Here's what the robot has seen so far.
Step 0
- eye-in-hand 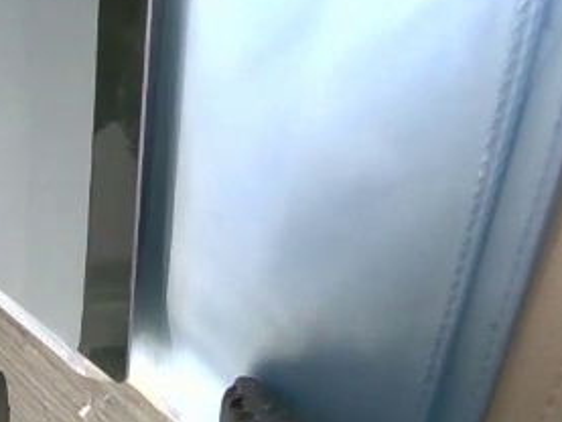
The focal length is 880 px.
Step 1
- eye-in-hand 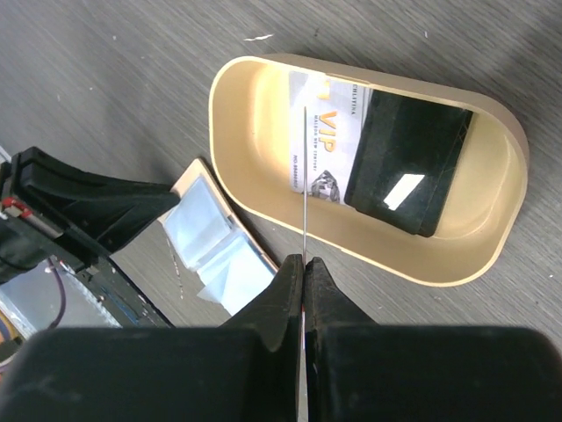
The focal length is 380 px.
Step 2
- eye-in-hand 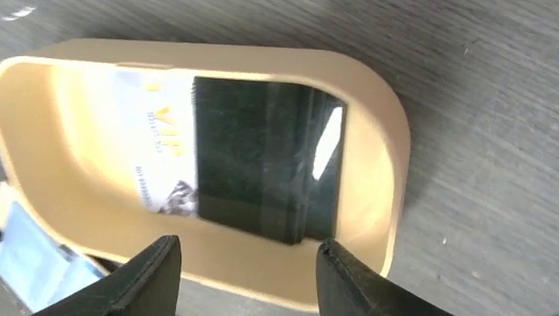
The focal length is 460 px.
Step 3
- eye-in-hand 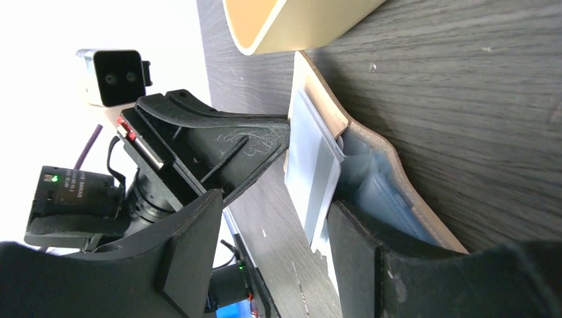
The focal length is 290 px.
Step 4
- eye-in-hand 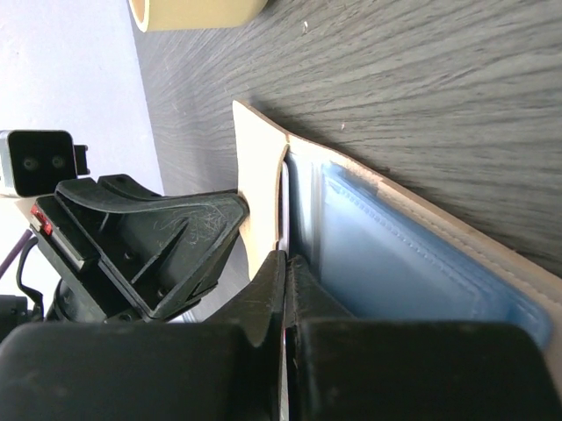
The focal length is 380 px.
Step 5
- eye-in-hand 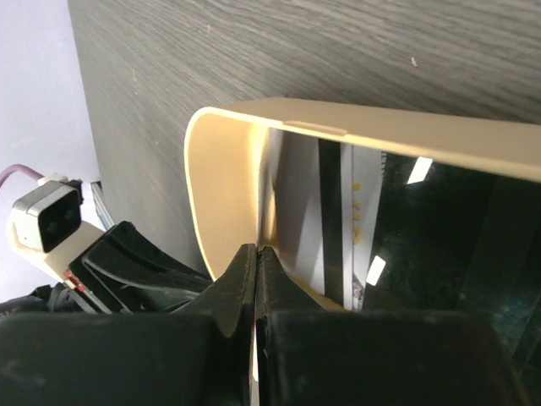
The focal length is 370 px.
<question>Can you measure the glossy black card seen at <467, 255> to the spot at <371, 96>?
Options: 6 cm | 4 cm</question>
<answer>6 cm</answer>
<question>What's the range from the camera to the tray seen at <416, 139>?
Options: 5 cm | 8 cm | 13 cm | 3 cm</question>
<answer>8 cm</answer>
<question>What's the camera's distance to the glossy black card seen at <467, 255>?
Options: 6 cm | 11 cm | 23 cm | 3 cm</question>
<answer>11 cm</answer>
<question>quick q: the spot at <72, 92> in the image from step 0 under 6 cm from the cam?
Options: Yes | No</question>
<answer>No</answer>
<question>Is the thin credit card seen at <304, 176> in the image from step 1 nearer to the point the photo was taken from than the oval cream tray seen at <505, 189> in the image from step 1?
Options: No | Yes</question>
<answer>No</answer>
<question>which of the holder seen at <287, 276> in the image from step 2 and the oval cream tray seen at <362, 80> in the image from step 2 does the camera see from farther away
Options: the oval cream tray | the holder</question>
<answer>the holder</answer>
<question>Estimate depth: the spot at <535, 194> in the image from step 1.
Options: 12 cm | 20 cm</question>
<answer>20 cm</answer>
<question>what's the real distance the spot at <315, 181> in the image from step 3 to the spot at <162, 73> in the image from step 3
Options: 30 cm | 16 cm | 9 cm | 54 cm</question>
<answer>54 cm</answer>
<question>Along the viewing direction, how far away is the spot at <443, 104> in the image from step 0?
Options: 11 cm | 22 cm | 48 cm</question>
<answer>11 cm</answer>
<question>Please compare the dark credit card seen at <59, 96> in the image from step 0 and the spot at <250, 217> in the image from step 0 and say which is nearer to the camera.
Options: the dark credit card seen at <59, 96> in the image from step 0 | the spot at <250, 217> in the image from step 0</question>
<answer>the spot at <250, 217> in the image from step 0</answer>
